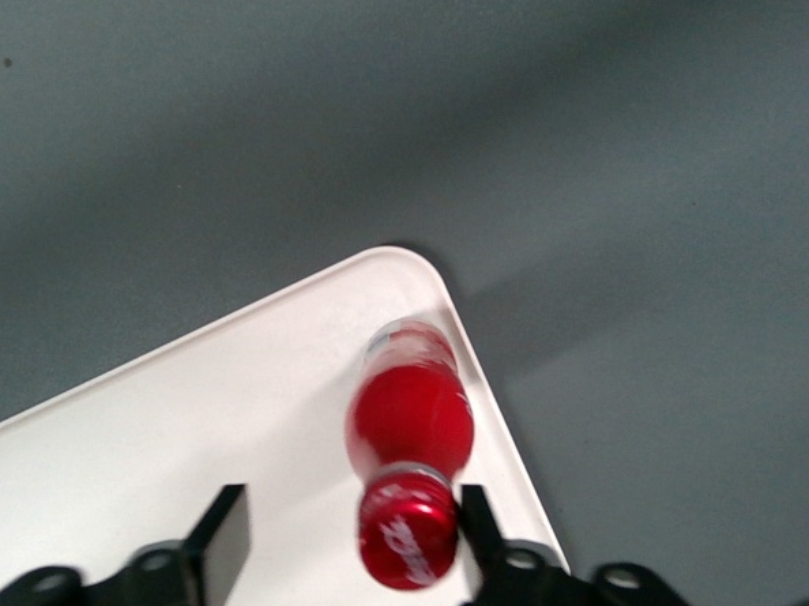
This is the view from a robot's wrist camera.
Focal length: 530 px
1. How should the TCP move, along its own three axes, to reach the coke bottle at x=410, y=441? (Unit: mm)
20 mm right, 14 mm up, 18 mm forward
